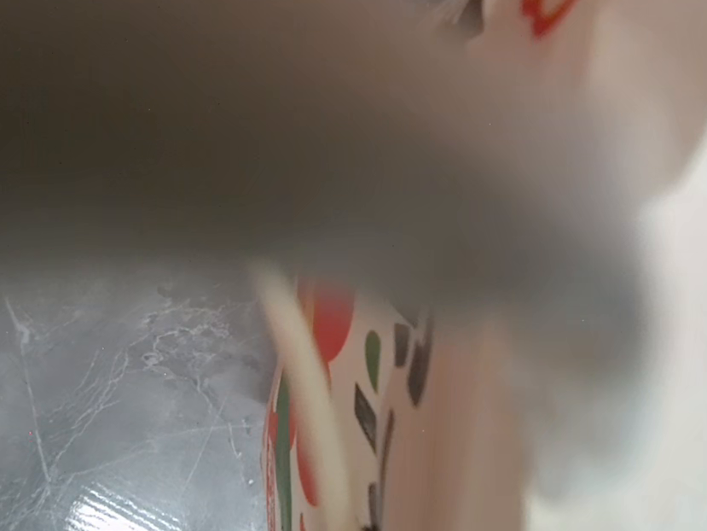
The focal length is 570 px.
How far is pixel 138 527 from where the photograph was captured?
1.106 ft

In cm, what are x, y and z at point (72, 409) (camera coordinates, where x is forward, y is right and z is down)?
(33.3, -15.6, 7.4)

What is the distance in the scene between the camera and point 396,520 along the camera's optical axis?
79 mm

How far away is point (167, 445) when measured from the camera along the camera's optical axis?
0.341 meters

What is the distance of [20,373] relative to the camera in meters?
0.329

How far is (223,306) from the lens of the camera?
0.348 meters

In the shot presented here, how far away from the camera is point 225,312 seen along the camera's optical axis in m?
0.349

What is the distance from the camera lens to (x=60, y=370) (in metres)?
0.333

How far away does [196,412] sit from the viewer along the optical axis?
0.344 meters

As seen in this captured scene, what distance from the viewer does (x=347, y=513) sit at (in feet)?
0.233

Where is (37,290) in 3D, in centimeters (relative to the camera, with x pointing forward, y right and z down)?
(33.1, -17.5, 1.2)

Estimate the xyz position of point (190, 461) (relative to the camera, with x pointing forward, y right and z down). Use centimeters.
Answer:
(34.3, -9.3, 10.4)
